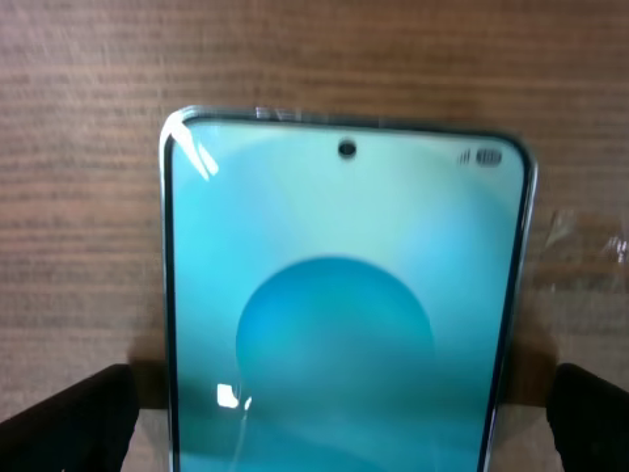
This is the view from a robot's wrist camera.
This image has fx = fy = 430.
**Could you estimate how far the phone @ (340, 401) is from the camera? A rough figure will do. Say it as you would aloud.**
Ten centimetres.

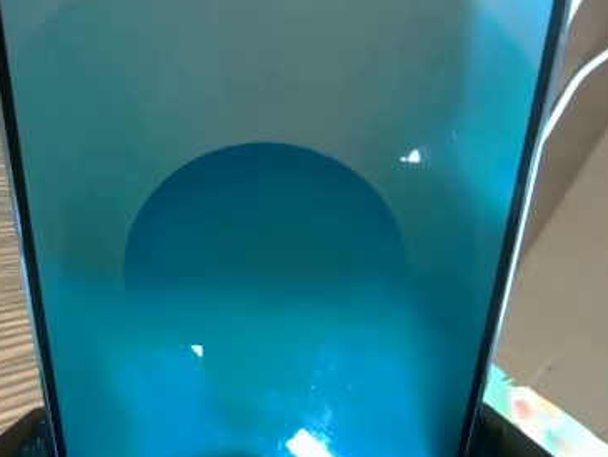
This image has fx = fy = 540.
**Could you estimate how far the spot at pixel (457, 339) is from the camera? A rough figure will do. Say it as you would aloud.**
Nine centimetres.

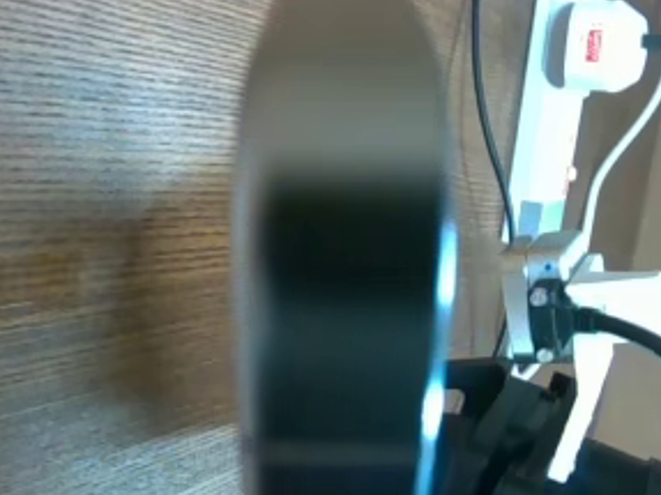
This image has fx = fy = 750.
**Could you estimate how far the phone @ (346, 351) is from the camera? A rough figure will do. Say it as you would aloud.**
Five centimetres.

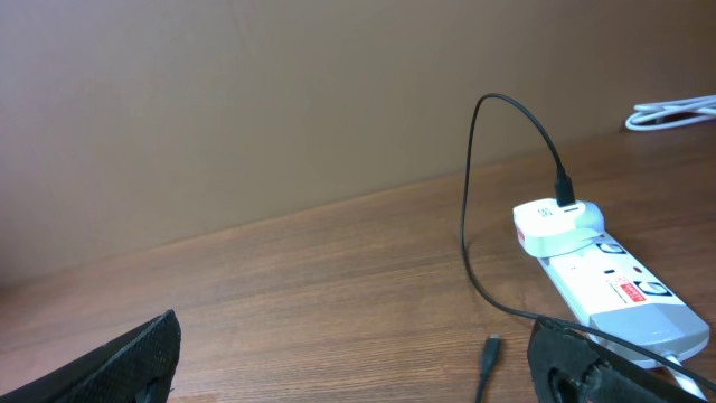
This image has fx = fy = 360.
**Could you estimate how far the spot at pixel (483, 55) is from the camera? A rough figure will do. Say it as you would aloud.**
Fifty-three centimetres.

